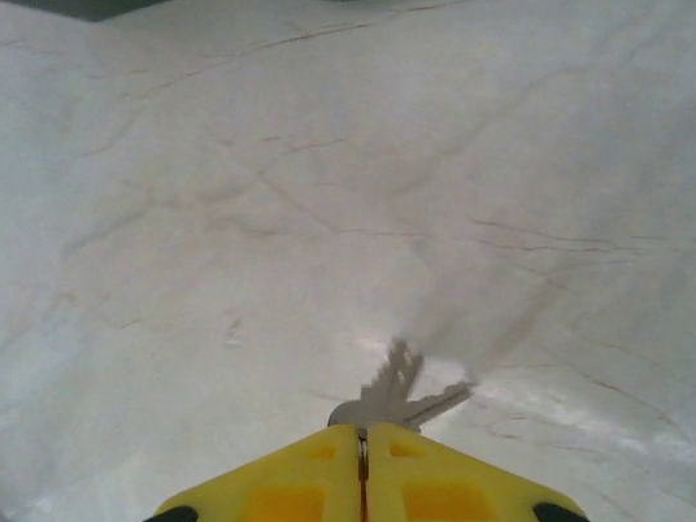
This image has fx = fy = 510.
(1) Can you tell how far pixel (285, 227) is from the camera?
a) 29.8 centimetres
b) 125.3 centimetres
c) 14.6 centimetres
d) 61.1 centimetres
Solution: c
(2) Could you check which is nearer to the camera, pixel (48, 114) or pixel (529, 413)?
a) pixel (48, 114)
b) pixel (529, 413)
Solution: b
(3) If I'm looking through this camera, how far away is pixel (144, 29)?
a) 16.1 centimetres
b) 8.4 centimetres
Solution: a
(4) Tell me the distance from the camera to pixel (510, 221).
a) 7.0 centimetres
b) 18.1 centimetres
c) 29.2 centimetres
d) 11.2 centimetres
Solution: d
(5) how about pixel (370, 200), is it farther than 30 centimetres from the camera
a) Yes
b) No
Solution: b
(6) How far is pixel (618, 349) from where the picture was taken?
a) 10.5 centimetres
b) 17.3 centimetres
Solution: a
